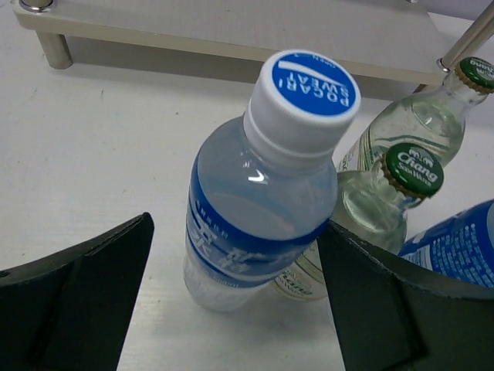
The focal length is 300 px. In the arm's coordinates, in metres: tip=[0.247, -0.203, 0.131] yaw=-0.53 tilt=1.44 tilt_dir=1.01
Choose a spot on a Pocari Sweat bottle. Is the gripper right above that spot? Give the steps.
Pocari Sweat bottle: at (263, 188)
Spot straight below the gripper: (233, 223)
Offset right in the picture ≈ 0.000 m
Offset up in the picture ≈ -0.010 m, after correcting for the viewing angle (in raw pixels, the point is above the landing spot)
Picture right, in the arm's axes = (cos(yaw), sin(yaw)) = (cos(-0.53), sin(-0.53)) = (0.863, -0.506)
Picture up, in the arm's axes = (-sin(yaw), cos(yaw)) = (0.506, 0.863)
Move = offset right × picture right + offset up × picture up = 0.000 × (0.863, -0.506) + (-0.010) × (0.506, 0.863) = (-0.005, -0.009) m
Target = tip + move = (0.247, -0.203) + (-0.005, -0.009) = (0.242, -0.212) m
Distance to move = √((-0.005)² + (-0.009)²) = 0.010 m
Lined up (within 0.02 m)? 0.010 < 0.02, so yes
